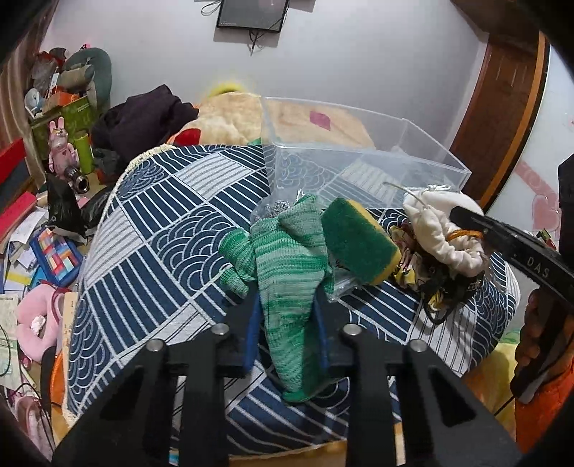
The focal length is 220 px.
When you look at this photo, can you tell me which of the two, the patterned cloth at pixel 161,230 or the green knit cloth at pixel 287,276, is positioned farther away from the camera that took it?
The patterned cloth.
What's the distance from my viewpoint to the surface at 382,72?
122.4cm.
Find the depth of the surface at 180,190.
21.7cm.
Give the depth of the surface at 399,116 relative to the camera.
152.4cm.
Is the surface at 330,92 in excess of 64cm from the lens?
Yes.
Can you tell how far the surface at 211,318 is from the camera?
13.4cm.
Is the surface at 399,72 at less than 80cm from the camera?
No.
